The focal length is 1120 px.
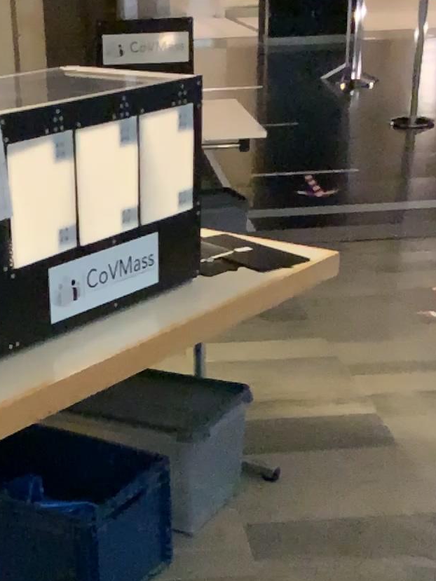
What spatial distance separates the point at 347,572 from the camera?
292cm

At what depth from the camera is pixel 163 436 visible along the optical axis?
10.1ft

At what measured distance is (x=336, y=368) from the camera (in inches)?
172

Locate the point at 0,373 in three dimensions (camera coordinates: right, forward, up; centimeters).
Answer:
(-45, 230, -17)

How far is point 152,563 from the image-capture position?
9.51ft

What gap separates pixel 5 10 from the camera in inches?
153

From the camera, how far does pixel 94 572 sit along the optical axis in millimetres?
2657

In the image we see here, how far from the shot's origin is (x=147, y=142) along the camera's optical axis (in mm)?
2722

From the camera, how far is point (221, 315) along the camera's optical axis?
2.76m

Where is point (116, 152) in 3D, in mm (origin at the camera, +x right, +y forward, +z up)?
(-239, 2629, 319)

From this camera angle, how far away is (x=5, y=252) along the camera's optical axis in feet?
7.80
